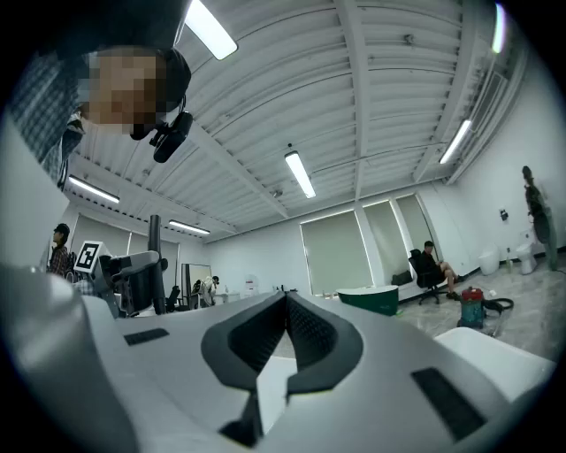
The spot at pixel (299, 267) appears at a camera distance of 3.29 m.
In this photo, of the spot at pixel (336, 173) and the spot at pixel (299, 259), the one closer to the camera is the spot at pixel (336, 173).
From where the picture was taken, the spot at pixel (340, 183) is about 2.74 m away.
